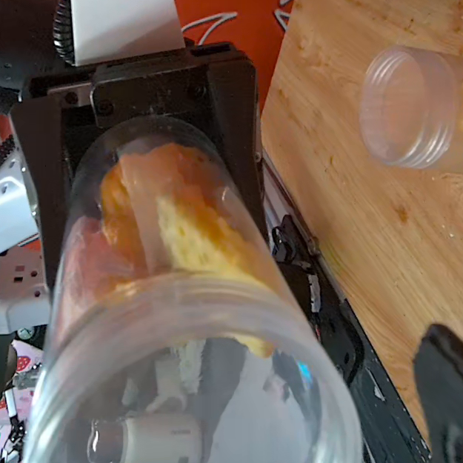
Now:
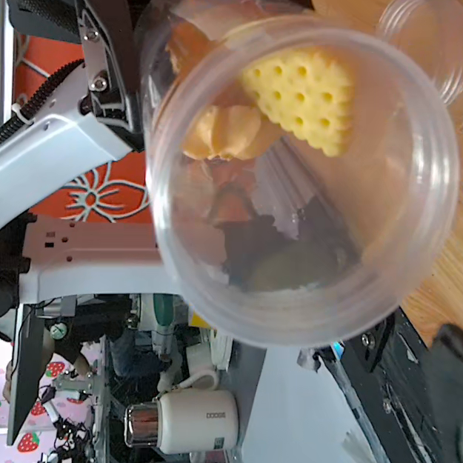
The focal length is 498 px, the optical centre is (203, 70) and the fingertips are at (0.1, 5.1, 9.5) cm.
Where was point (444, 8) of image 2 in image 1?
[430, 66]
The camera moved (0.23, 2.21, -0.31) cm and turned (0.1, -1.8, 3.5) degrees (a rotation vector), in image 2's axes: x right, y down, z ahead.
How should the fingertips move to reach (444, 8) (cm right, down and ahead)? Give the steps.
Match in image 1: (430, 66)
Lens distortion: small, but non-square pixels can throw off triangulation
Estimated depth ≈ 26.5 cm
Right of the camera ≈ 12.8 cm
Down from the camera ≈ -3.0 cm
Offset = (right, down, depth) - fingertips = (12.8, -3.0, 26.5) - (0.1, 5.1, 9.5) = (12.7, -8.1, 17.0) cm
Between the fingers? no
